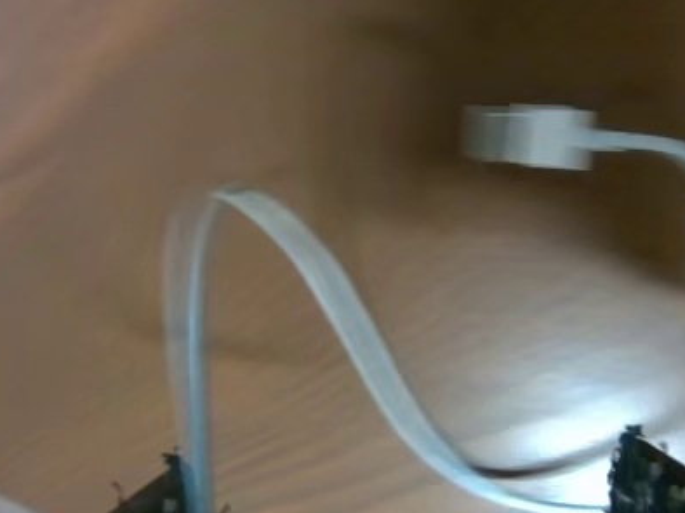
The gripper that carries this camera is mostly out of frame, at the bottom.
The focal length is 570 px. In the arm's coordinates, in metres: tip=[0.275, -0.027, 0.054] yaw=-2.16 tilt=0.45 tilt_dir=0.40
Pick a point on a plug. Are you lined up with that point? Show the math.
Plug: at (524, 134)
Spot straight below the gripper: (483, 381)
Error right in the image: about 0.009 m
Error up in the image: about 0.065 m
Image right, in the arm's axes = (cos(yaw), sin(yaw)) = (cos(-2.16), sin(-2.16)) = (-0.556, -0.831)
Image up, in the arm's axes = (-sin(yaw), cos(yaw)) = (0.831, -0.556)
Move = error right * image right + error up * image up = 0.009 * (-0.556, -0.831) + 0.065 * (0.831, -0.556) = (0.049, -0.044) m
Goal = tip + move = (0.275, -0.027) + (0.049, -0.044) = (0.324, -0.071) m
Length of the move = sqrt(0.049^2 + (-0.044)^2) = 0.066 m
Lined up (within 0.02 m)? 0.066 >= 0.02, so no
